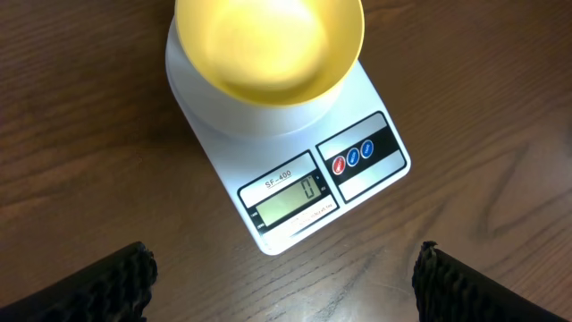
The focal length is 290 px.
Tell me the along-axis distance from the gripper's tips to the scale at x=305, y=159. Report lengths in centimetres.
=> 14.2 centimetres ahead.
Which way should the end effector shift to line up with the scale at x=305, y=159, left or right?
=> I'm going with right.
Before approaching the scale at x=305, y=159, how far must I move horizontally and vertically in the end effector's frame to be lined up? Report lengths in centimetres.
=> Shift 1.4 centimetres right and 3.1 centimetres down.
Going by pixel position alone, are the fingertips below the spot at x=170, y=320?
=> No.
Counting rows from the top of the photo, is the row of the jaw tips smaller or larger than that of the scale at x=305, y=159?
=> The row number is larger for the jaw tips.
